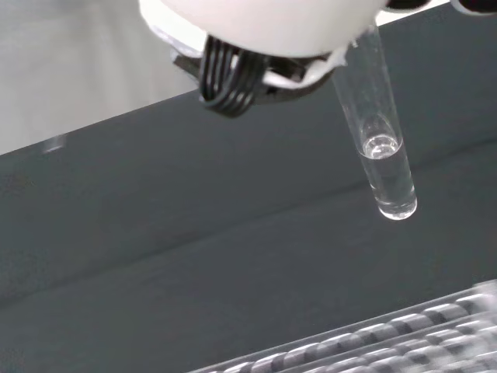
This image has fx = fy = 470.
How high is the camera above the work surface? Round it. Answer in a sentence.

The lens's height over the work surface is 37 cm.

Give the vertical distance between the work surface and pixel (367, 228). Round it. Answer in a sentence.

Measured up from the work surface, pixel (367, 228) is at 0 cm.

